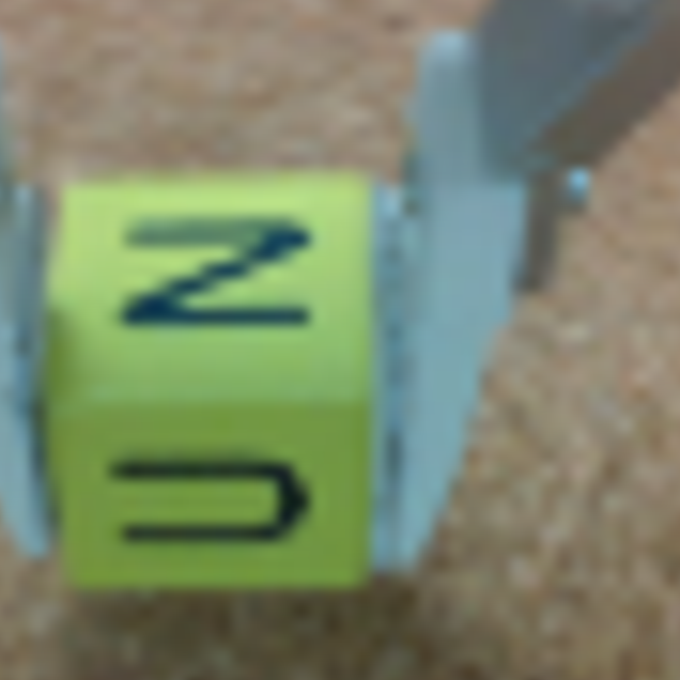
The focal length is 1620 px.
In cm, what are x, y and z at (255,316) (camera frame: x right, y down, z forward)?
(-0.9, -0.3, 17.6)

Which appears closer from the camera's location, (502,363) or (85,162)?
(502,363)

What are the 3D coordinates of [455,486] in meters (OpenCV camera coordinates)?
(0.015, 0.019, 0.215)

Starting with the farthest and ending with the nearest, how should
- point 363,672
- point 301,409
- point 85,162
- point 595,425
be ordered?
point 85,162, point 595,425, point 363,672, point 301,409

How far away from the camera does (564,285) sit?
0.236m

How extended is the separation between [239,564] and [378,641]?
0.87 inches

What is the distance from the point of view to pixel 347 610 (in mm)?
204

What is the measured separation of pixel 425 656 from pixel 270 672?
0.019m

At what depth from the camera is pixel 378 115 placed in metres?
0.258

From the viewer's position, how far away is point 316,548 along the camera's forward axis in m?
0.190

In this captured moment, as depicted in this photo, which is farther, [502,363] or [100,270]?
[502,363]

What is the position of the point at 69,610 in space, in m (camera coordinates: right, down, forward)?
(-0.034, 0.035, 0.204)

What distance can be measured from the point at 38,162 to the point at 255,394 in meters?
0.097

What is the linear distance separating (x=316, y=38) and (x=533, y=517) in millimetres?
97

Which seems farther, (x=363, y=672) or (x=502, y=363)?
(x=502, y=363)

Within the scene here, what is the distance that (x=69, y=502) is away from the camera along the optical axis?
0.183 metres

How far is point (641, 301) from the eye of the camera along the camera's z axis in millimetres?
234

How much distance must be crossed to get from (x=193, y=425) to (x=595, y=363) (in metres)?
0.075

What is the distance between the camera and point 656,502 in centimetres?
21.3

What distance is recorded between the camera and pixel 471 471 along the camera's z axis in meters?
0.217

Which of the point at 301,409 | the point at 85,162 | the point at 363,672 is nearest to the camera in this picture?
the point at 301,409

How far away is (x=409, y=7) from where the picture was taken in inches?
10.78

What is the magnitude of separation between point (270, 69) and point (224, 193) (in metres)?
0.083
